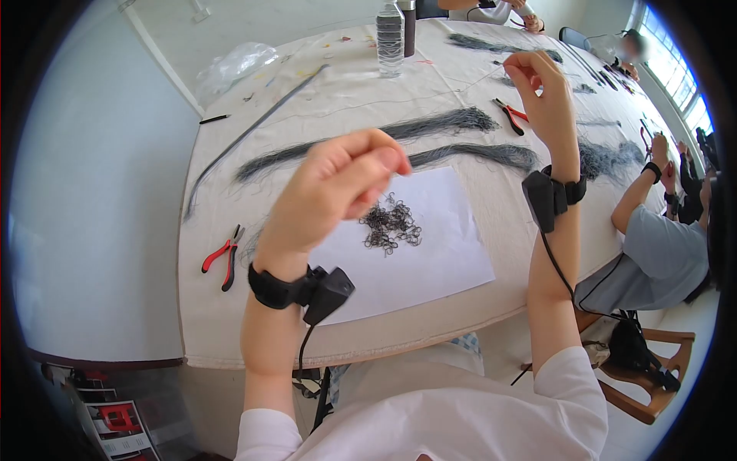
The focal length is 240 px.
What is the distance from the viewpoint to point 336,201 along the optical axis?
15.3 cm

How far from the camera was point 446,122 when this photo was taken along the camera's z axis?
0.418 meters

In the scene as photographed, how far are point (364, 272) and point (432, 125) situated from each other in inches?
12.18

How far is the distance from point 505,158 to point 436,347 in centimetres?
40.2

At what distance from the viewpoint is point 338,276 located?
0.214m

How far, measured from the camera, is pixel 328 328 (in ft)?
1.067

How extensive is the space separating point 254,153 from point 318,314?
0.374m

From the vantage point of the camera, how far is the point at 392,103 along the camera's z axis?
44.7cm

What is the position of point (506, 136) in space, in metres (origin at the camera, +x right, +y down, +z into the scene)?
(0.288, -0.198, 0.398)

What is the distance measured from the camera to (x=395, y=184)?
0.386 m

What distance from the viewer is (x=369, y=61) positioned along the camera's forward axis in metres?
0.518

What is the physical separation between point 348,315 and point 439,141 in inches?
13.53

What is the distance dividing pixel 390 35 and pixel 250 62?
42.4cm

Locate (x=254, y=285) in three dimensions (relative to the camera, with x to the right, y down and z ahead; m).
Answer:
(-0.102, 0.049, 0.191)

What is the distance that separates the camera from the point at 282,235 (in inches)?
6.44

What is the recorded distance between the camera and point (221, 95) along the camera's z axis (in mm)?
528

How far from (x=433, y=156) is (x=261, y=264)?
1.125ft

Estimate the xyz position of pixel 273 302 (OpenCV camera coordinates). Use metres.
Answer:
(-0.085, 0.064, 0.193)

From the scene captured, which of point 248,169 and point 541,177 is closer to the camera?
point 541,177
